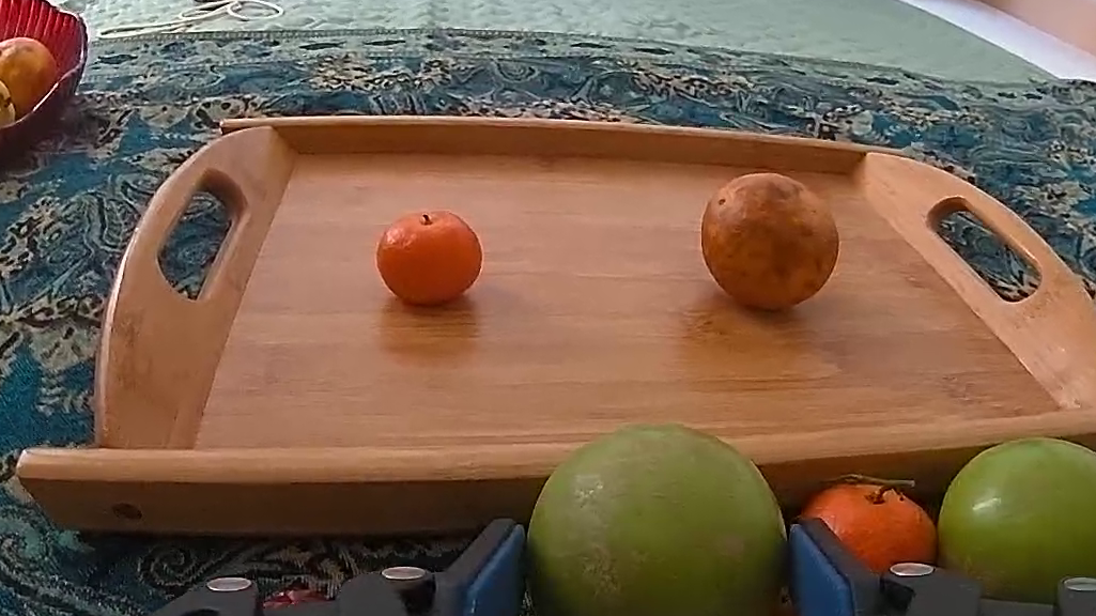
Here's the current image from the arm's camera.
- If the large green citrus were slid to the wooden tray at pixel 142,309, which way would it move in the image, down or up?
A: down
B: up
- B
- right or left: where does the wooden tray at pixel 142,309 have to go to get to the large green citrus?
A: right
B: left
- A
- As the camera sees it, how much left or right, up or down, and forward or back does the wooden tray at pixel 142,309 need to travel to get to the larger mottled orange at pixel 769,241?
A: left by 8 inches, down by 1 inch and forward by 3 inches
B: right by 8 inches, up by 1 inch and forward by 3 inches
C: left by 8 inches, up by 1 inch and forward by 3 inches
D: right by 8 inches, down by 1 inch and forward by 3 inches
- B
